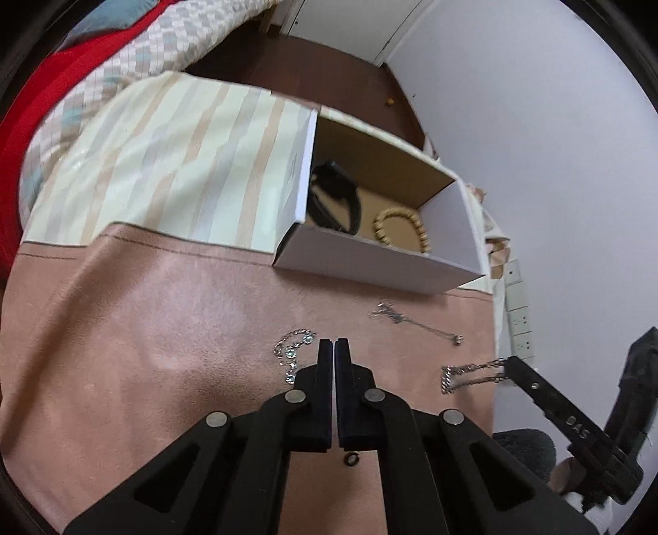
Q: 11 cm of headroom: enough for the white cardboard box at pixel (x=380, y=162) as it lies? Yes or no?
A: Yes
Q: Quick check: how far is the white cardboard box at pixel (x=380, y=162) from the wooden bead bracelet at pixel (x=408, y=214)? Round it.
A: Approximately 7 cm.
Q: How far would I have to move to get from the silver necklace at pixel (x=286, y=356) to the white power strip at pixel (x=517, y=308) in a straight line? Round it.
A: Best guess: 86 cm.
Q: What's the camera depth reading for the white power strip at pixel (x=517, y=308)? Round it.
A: That's 70 cm.
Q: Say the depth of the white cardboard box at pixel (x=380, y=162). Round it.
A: I'd estimate 23 cm.
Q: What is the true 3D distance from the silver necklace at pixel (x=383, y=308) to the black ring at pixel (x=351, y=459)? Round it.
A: Approximately 14 cm.
